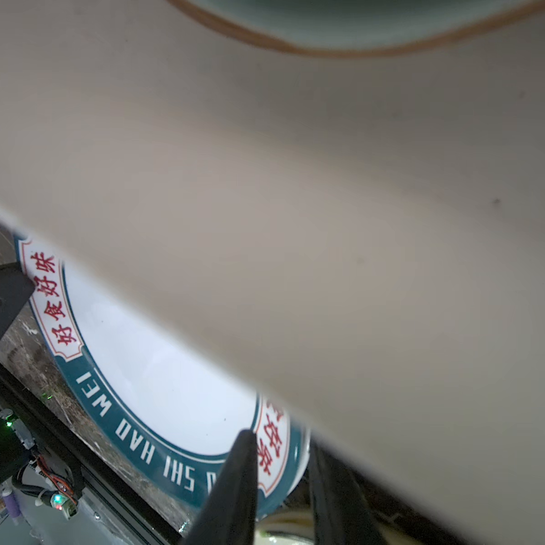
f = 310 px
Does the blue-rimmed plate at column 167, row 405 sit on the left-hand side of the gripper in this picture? yes
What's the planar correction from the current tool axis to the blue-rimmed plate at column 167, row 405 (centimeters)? 6.9 centimeters left; 6.4 centimeters down
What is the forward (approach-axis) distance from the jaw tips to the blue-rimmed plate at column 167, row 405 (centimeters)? 6.9 centimeters
